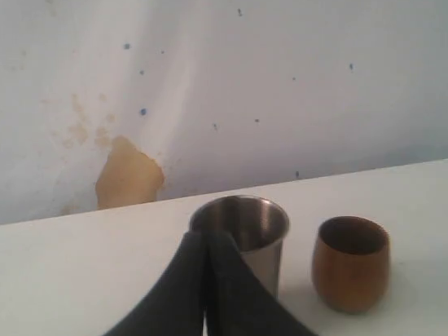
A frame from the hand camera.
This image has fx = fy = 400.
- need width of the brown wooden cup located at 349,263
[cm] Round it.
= 7
